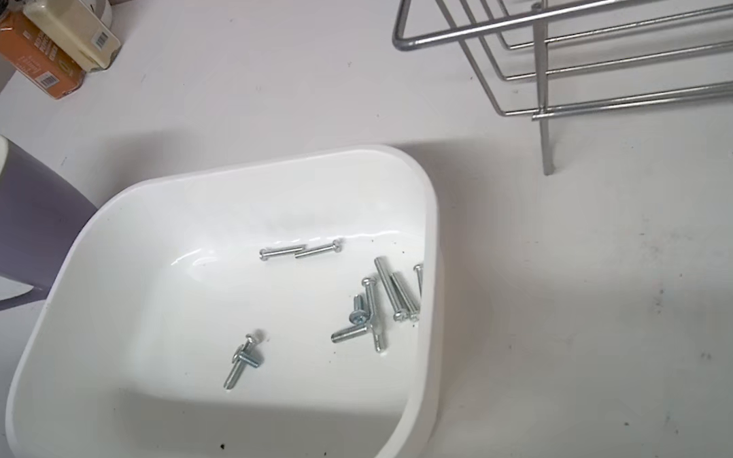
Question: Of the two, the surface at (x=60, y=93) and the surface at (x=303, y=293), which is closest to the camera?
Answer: the surface at (x=303, y=293)

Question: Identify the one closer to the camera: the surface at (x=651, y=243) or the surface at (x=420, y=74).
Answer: the surface at (x=651, y=243)

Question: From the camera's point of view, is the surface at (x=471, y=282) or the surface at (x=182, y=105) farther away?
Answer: the surface at (x=182, y=105)

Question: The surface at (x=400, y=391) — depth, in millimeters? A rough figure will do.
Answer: around 240 mm

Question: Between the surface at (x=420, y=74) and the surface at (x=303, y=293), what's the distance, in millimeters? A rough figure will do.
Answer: around 181 mm

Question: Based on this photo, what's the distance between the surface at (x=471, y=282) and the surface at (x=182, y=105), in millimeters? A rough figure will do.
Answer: around 349 mm

